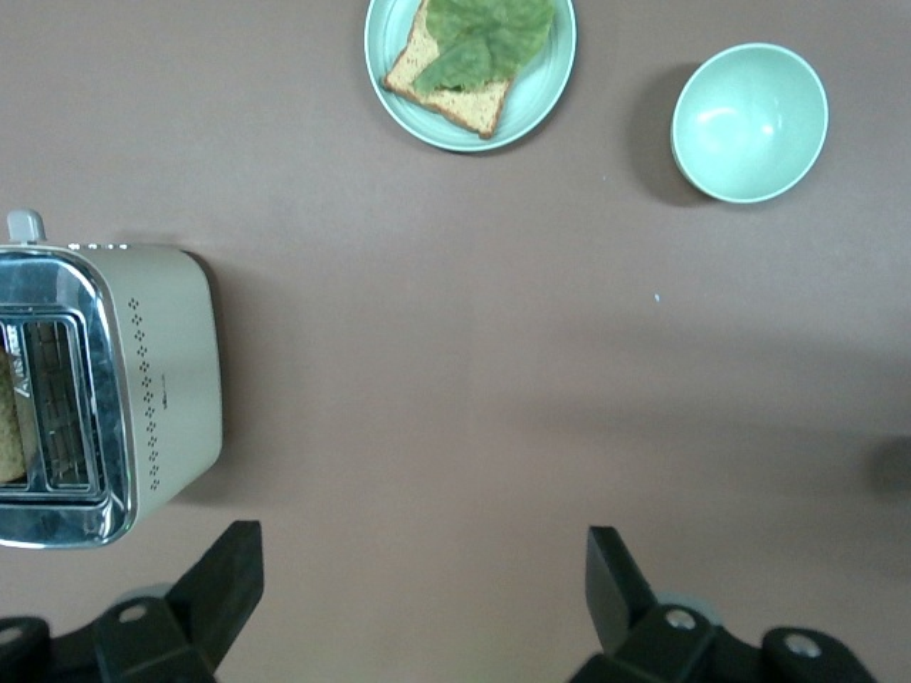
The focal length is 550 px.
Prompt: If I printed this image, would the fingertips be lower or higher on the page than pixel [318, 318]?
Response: Lower

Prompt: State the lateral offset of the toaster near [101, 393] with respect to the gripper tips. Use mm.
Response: Left: 273 mm

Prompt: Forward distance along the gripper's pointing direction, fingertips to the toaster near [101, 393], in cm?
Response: 26.9 cm

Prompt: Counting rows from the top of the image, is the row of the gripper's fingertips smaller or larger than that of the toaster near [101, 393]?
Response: Larger

